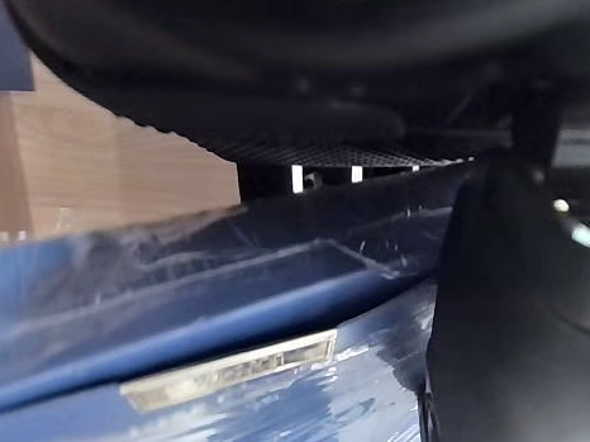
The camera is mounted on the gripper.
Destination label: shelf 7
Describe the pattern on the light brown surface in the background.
It has a faint wood-grain pattern.

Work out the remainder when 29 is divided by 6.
5

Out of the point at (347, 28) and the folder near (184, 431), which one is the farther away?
The folder near (184, 431)

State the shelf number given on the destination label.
Shelf 7

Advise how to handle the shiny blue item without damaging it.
Grip it gently and evenly so its glossy plastic-like surface doesn't crease or tear.

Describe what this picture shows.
A close-up shows glossy blue items, one with a pale label strip, between dark gripper parts, with a light wood-like surface behind them.

